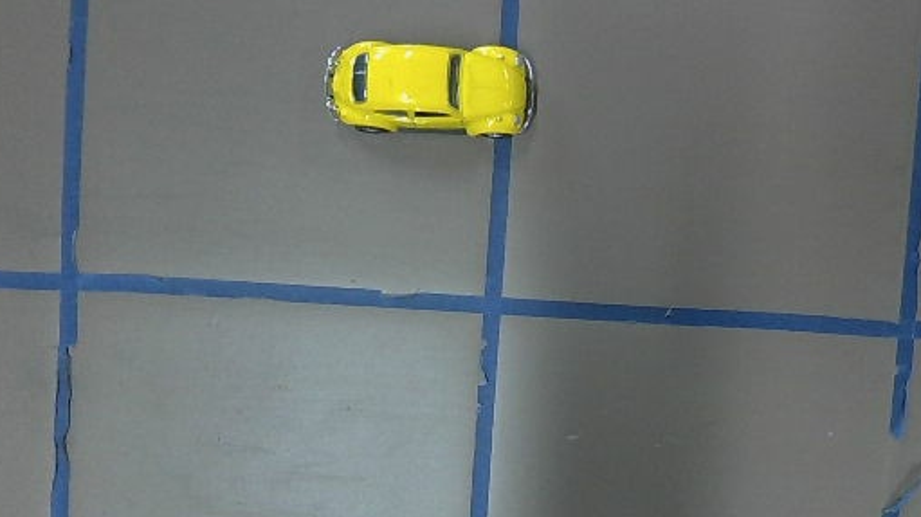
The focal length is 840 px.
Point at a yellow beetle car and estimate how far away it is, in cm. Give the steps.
Pixel: (382, 87)
Edge pixels: (325, 85), (533, 92)
Size in the image = √((533 - 325)² + (92 - 85)²) = 208 px
True size ≈ 11.4 cm
Depth = focal length × true size / size in the image = 840 × 11.4 / 208 = 46.0 cm
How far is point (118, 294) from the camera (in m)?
0.479
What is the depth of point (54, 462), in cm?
48.3
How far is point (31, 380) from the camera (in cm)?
48.0
